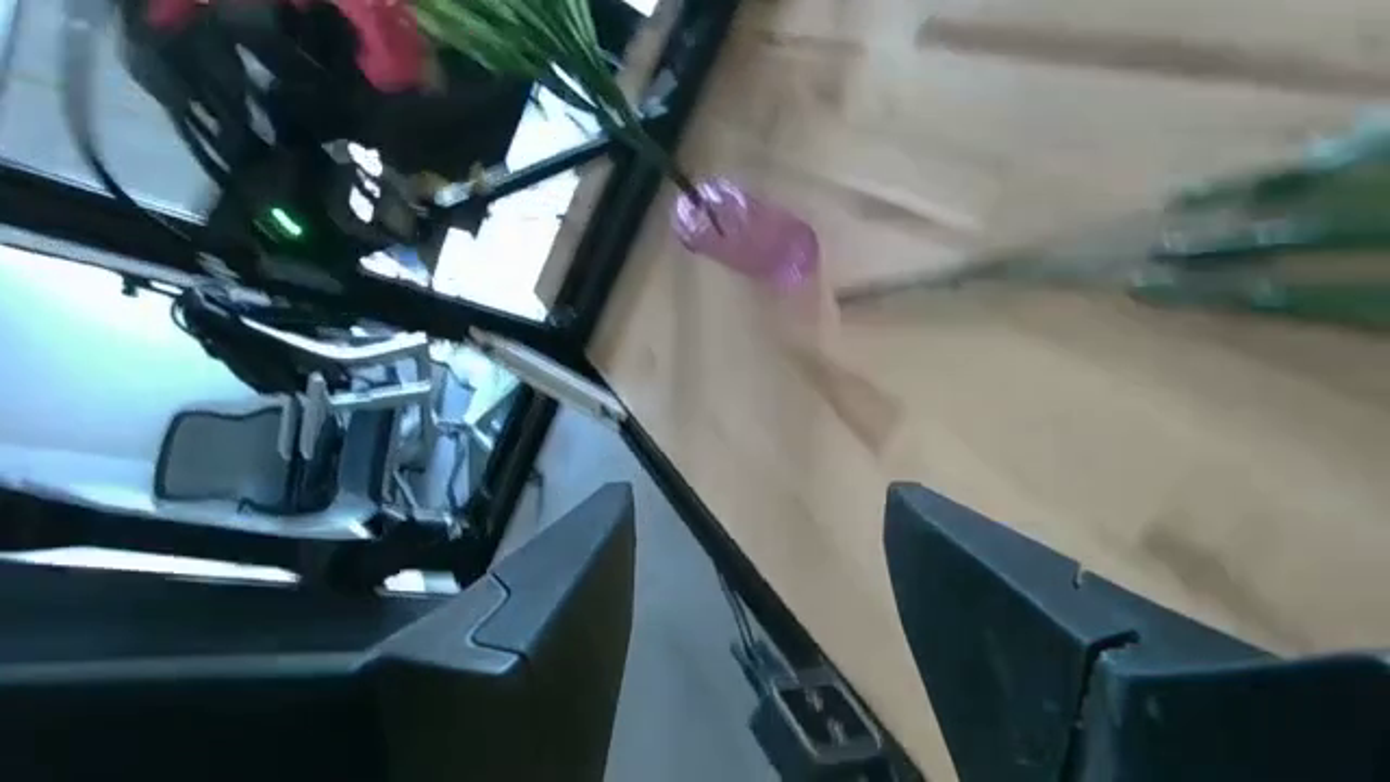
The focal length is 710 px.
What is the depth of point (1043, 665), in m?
0.066
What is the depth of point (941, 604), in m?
0.086
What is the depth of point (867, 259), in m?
0.417
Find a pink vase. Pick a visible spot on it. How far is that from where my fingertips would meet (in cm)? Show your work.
Where the fingertips would meet: pixel (776, 514), depth ≈ 10.9 cm
Pink vase: pixel (735, 229), depth ≈ 45.5 cm
Forward = object depth - fingertip depth = 45.5 - 10.9 = 34.6 cm
Right of the fingertips ≈ 0.7 cm
Down from the fingertips ≈ -12.6 cm
Straight-line distance = sqrt(forward^2 + right^2 + down^2) = sqrt(34.6^2 + 0.7^2 + (-12.6)^2) = 36.8 cm
